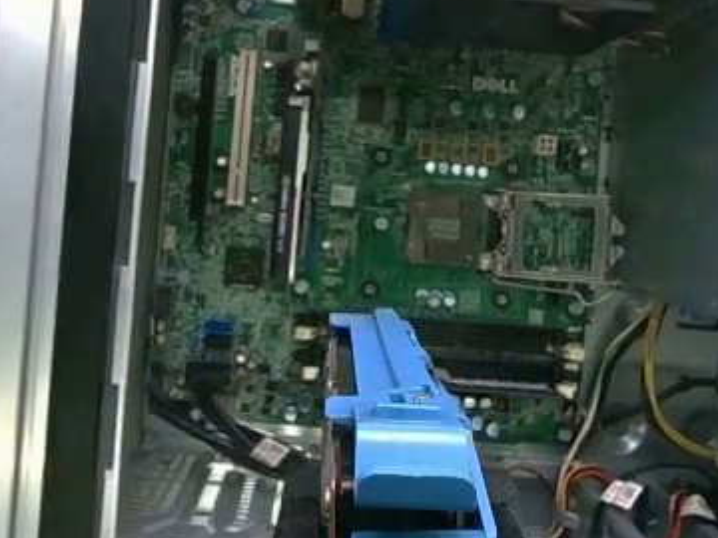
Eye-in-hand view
What is the true 3D distance from the disk seen at (403, 473) to the motherboard seen at (387, 184) (centimeters)?
33.6 cm
Say which is more distant from the camera: the motherboard seen at (387, 184) or the case seen at (114, 212).
the motherboard
Range to the disk seen at (403, 473) (centimeters)?
12.4 cm
farther from camera: point (365, 499) or point (425, 287)?
point (425, 287)
Looking at this photo, what's the depth of point (340, 10) (centimeters)?
44.1 cm
Between point (381, 136) and point (509, 36), which is nearer the lens?
point (509, 36)
depth of point (457, 114)
Report lengths in centimeters.
44.1 cm
